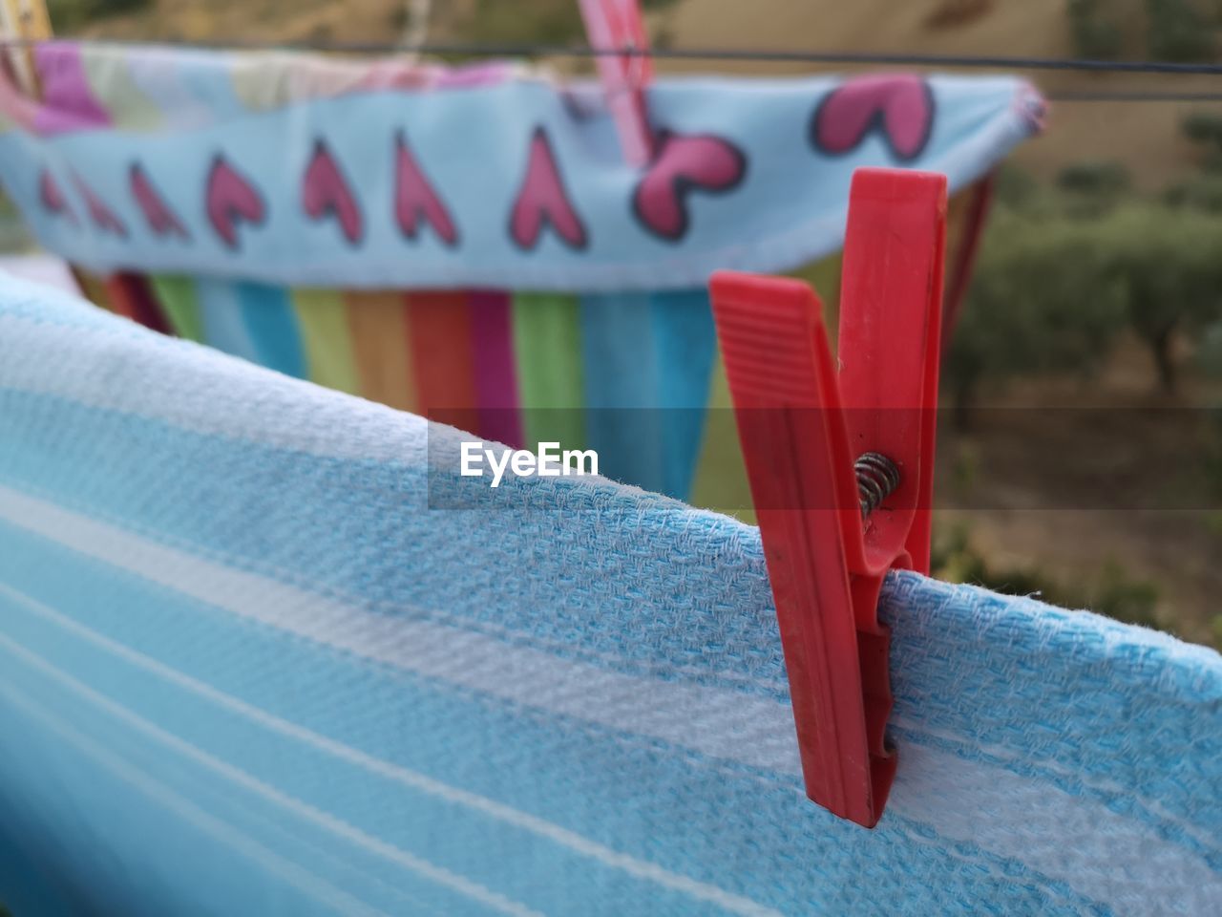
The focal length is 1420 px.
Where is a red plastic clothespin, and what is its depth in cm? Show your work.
Pixel: (824, 458)
Edge pixels: (829, 804), (863, 169)
Size in pixels = √((863 − 829)² + (804 − 169)²) = 636 px
True size ≈ 7.6 cm
Distance = focal length × true size ÷ size in pixels = 1420 × 7.6 ÷ 636 = 17.0 cm
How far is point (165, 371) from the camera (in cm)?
20.2
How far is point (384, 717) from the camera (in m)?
0.208
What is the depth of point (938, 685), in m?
0.172
